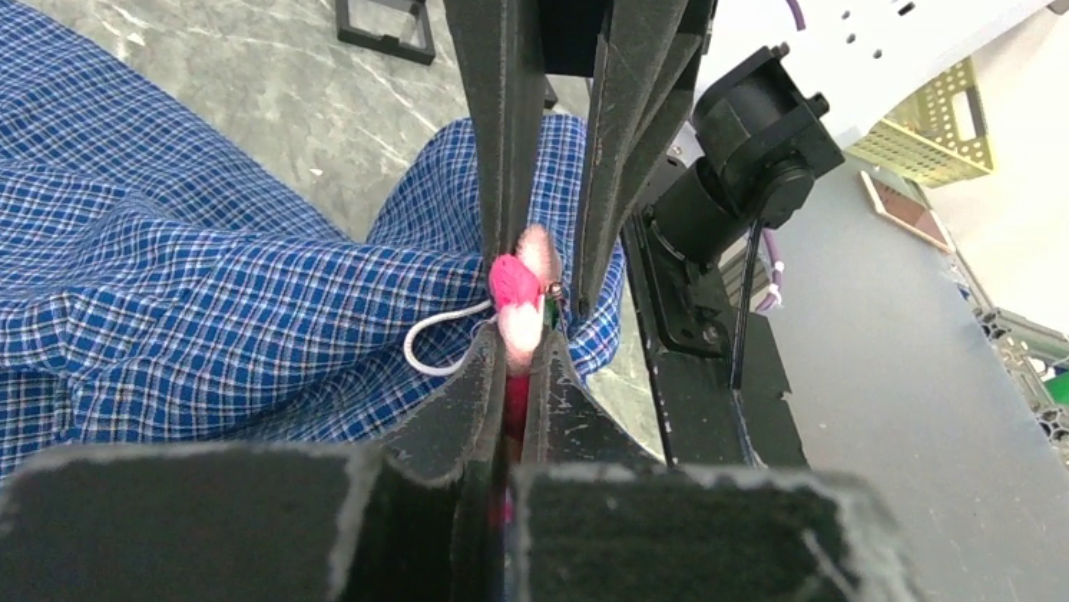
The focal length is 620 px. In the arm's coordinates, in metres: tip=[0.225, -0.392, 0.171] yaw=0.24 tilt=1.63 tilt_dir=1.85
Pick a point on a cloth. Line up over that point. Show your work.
Cloth: pixel (174, 314)
Going straight down, the gripper lands at: (365, 542)
Gap right in the image ≈ -0.090 m
Gap up in the image ≈ 0.036 m
Image right, in the arm's axes = (cos(yaw), sin(yaw)) = (cos(0.24), sin(0.24)) = (0.971, 0.238)
Image up, in the arm's axes = (-sin(yaw), cos(yaw)) = (-0.238, 0.971)
Move = gap right × image right + gap up × image up = -0.090 × (0.971, 0.238) + 0.036 × (-0.238, 0.971) = (-0.096, 0.014) m
New position = tip + move = (0.225, -0.392) + (-0.096, 0.014) = (0.129, -0.378) m
Distance to move = √((-0.096)² + 0.014²) = 0.097 m
Lined up before the move (within 0.02 m)? 0.097 ≥ 0.02, so no
